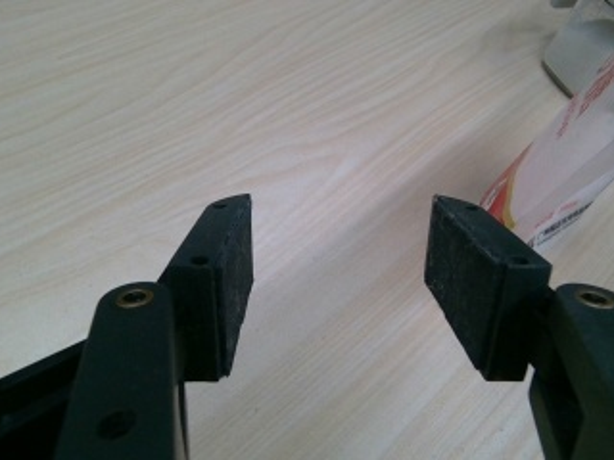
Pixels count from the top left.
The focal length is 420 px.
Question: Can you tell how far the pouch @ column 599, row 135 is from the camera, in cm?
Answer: The camera is 14 cm from the pouch @ column 599, row 135.

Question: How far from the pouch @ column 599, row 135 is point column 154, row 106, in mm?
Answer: About 244 mm, straight-line.

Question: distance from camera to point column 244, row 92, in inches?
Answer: Roughly 11 in from the viewpoint.

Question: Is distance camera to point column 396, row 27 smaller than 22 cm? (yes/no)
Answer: No.

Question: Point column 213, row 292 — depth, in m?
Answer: Depth: 0.08 m.

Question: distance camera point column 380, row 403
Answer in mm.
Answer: That's 184 mm.

